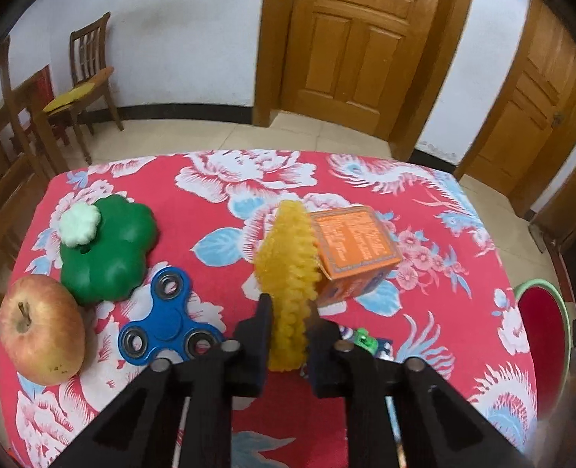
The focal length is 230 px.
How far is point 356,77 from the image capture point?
1.153 m

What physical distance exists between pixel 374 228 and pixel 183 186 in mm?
167

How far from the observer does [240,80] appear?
108.5 centimetres

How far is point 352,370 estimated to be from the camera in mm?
64

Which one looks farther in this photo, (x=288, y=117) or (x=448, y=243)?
(x=288, y=117)

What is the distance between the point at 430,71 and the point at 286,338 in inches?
54.18

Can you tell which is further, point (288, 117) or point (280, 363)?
point (288, 117)

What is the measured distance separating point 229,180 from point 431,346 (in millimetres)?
219

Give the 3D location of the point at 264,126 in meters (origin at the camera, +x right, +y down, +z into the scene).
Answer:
(-0.141, -0.656, 1.324)

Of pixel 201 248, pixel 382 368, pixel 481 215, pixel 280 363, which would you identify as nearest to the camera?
pixel 382 368

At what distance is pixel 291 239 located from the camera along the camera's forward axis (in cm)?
11.3

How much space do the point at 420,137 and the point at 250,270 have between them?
4.593 feet

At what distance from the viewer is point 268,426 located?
0.098m

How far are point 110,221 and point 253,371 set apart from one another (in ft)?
0.492

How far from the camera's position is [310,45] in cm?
105.8

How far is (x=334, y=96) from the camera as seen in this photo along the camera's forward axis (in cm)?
129.9

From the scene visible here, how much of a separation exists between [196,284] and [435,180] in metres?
0.296

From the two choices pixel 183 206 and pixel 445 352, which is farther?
pixel 183 206

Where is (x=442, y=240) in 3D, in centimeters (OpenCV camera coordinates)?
(15.2, 0.5, 19.5)

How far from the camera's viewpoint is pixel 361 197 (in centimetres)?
21.4

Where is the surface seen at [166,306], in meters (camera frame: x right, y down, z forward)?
(-0.076, 0.044, 0.126)

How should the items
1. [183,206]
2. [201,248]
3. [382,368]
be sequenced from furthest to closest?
[183,206]
[201,248]
[382,368]

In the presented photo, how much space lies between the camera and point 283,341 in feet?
0.308
